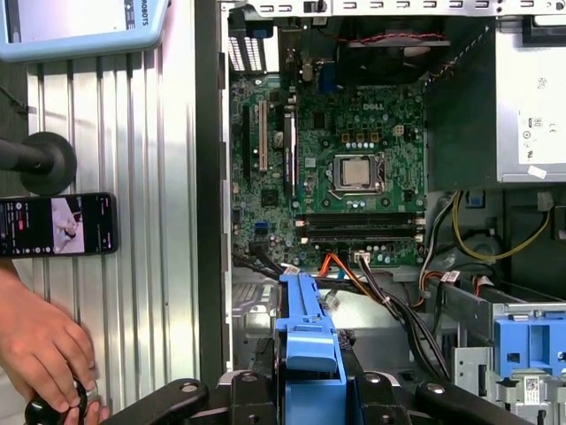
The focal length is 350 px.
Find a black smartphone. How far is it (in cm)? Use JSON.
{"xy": [67, 225], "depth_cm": 44.9}
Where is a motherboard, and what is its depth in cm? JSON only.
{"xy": [329, 161], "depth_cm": 44.2}
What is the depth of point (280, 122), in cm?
43.5
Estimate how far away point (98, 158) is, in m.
0.46
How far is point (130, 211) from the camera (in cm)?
46.1
